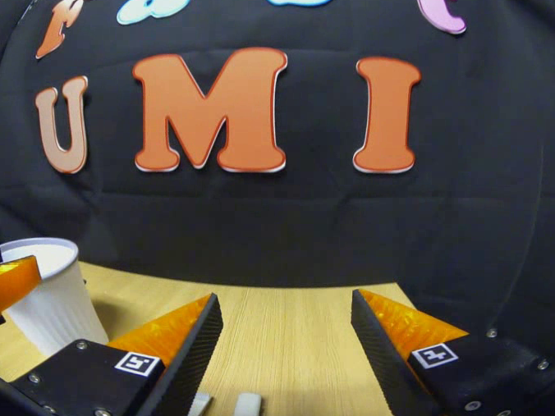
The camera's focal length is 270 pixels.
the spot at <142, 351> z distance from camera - 8 cm
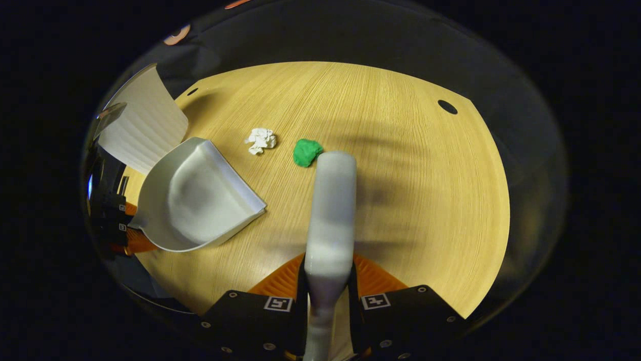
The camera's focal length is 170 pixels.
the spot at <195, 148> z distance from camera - 23 cm
